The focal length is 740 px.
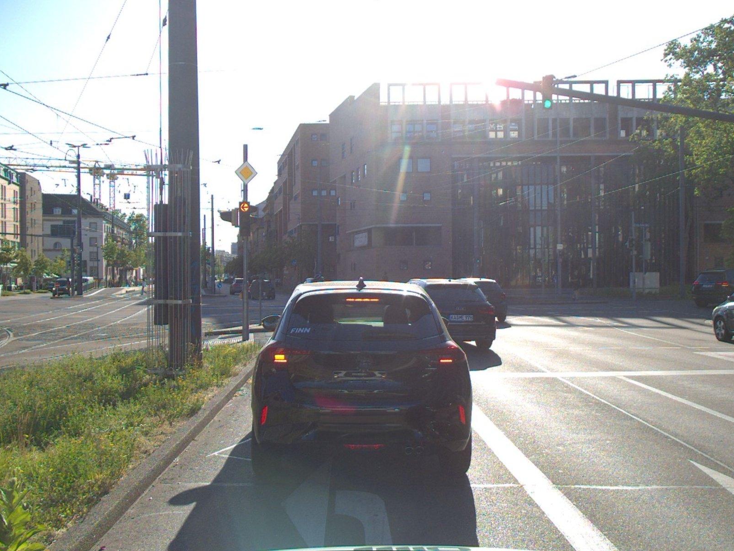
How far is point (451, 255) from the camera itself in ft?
245

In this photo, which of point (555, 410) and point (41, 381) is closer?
point (555, 410)

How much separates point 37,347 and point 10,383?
7.72 meters

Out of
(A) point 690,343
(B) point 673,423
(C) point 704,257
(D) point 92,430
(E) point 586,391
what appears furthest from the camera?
(C) point 704,257

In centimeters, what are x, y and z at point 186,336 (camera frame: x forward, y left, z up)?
(1057, 257, -83)

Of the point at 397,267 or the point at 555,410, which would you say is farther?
the point at 397,267

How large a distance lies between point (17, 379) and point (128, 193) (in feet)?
97.8

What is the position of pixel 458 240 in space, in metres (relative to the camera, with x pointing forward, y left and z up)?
(74.99, -9.25, 3.34)

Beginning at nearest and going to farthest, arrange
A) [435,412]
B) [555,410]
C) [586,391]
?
[435,412] < [555,410] < [586,391]

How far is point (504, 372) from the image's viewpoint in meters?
11.9

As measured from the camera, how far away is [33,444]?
6339 millimetres

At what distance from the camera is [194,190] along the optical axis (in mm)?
10877

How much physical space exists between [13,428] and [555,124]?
7776cm

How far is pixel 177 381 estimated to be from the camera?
377 inches

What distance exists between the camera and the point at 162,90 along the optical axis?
415 inches

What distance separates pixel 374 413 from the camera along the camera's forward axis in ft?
16.9

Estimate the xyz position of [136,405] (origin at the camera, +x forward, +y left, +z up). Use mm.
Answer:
(7410, 2298, -1235)

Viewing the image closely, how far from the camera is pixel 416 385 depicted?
5.25m

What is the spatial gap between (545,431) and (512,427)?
343 mm

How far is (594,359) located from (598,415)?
5745 millimetres

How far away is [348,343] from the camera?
17.5ft

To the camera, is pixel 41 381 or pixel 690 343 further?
pixel 690 343

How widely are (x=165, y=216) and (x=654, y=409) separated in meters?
6.82
